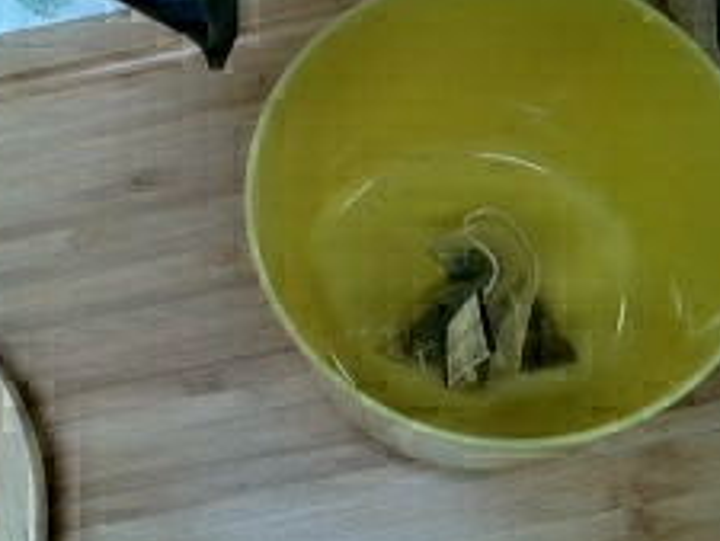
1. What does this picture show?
A yellow-green round container holding what looks like tea bags with a string and tag sits on a wooden surface, with parts of other objects at the edges.
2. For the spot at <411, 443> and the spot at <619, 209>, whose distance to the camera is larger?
The spot at <619, 209>.
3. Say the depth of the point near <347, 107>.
0.253 m.
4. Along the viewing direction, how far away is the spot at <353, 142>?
0.272 m.
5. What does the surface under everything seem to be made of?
Wood, possibly bamboo
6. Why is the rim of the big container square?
The rim of the big container is actually round, not square.
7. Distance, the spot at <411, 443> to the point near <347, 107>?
0.086 m.
